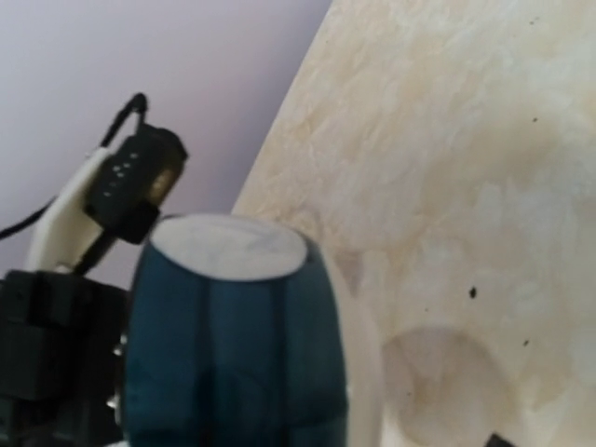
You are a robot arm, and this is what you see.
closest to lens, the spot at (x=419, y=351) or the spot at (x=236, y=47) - The spot at (x=419, y=351)
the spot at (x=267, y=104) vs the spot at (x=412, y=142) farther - The spot at (x=267, y=104)
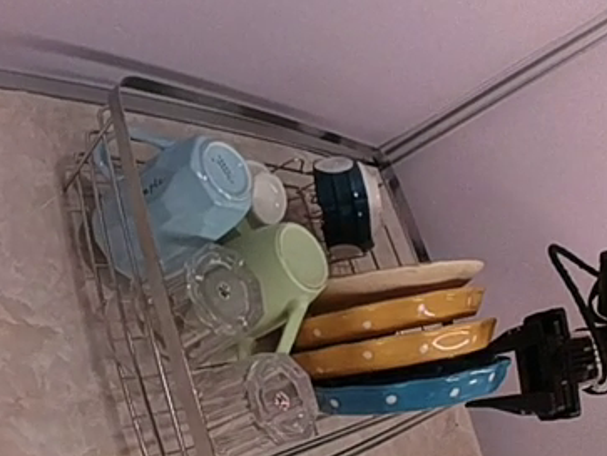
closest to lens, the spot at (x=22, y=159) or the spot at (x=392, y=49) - The spot at (x=22, y=159)
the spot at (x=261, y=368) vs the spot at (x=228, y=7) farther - The spot at (x=228, y=7)
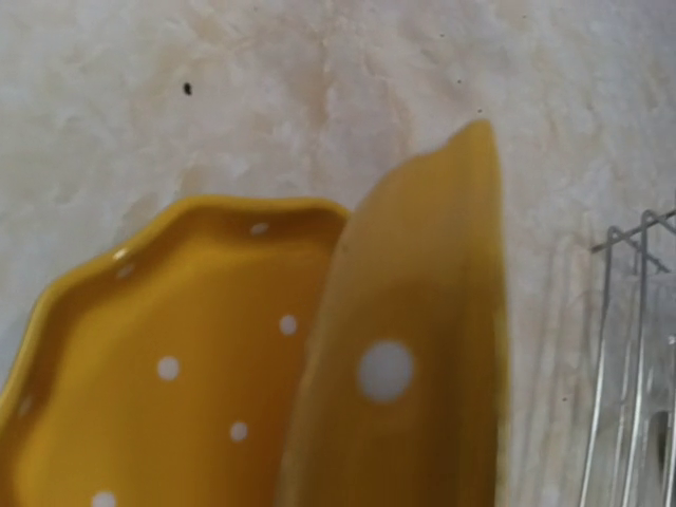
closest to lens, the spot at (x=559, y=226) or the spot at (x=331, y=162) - The spot at (x=331, y=162)
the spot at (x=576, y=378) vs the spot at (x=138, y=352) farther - The spot at (x=576, y=378)
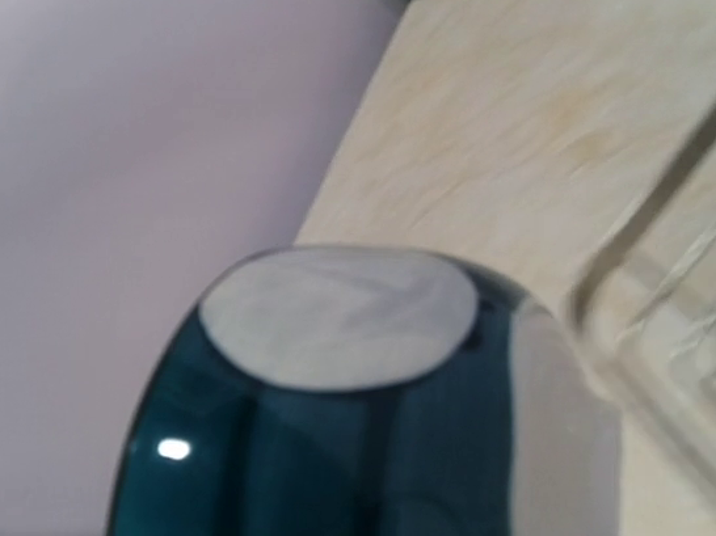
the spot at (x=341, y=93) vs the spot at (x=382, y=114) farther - The spot at (x=341, y=93)
